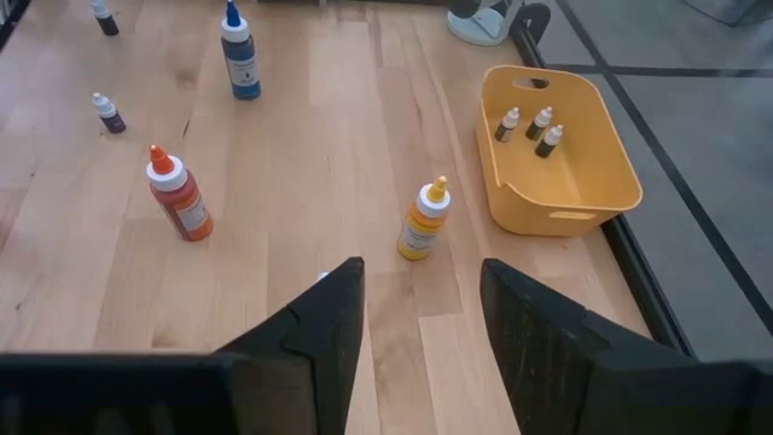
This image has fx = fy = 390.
Which side edge of the image does the yellow bottle at pixel (425, 219) manage to be nearer to than the orange bottle at pixel (173, 181), left or right?
Answer: right
Would it be false to say the orange bottle at pixel (173, 181) is to the left of the yellow bottle at pixel (425, 219) from the camera's view?
Answer: no
